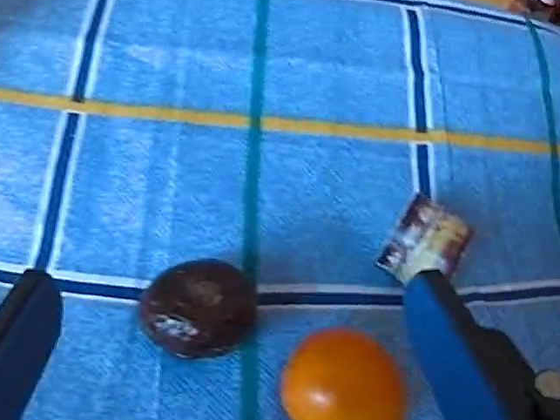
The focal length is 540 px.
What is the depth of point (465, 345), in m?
0.082
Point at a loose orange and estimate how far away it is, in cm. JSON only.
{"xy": [342, 384], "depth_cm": 13.6}
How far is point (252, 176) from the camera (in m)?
0.221
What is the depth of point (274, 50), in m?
0.247
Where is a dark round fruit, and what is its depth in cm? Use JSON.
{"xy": [197, 308], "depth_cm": 15.5}
